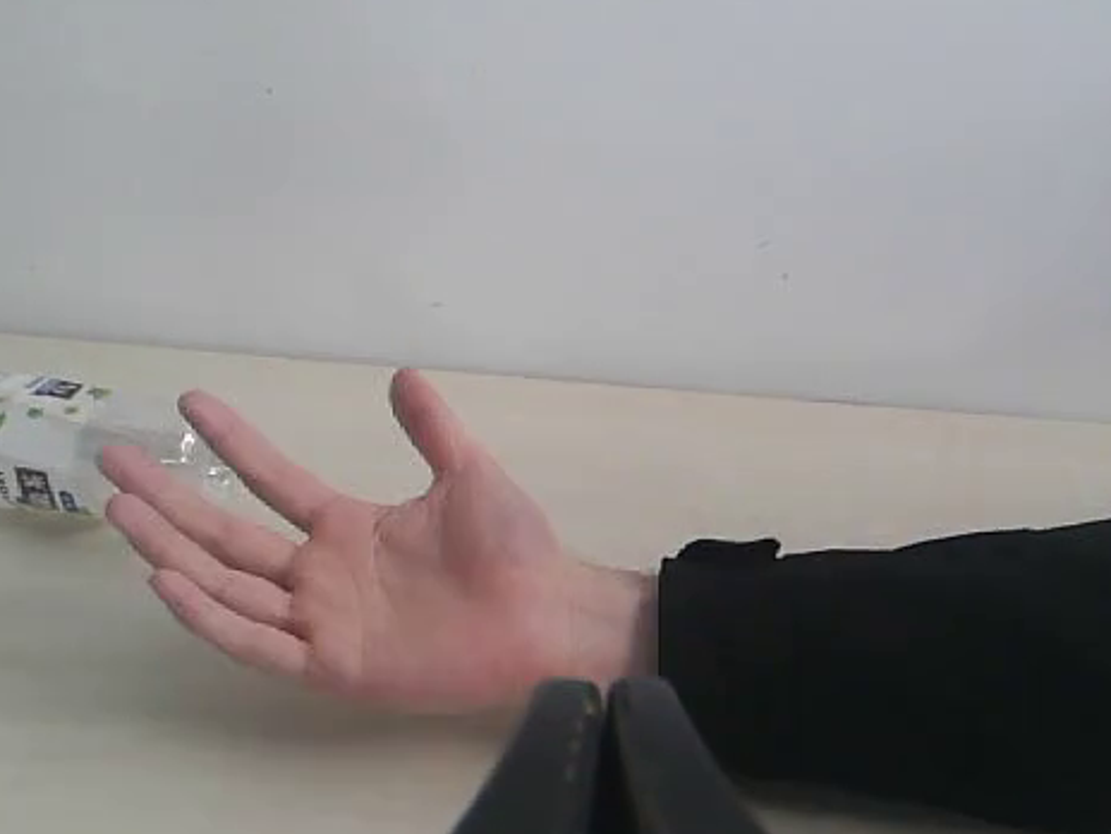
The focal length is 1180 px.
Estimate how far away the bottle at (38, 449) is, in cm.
56.0
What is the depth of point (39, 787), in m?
0.429
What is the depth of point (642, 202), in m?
0.668
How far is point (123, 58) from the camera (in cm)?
64.6
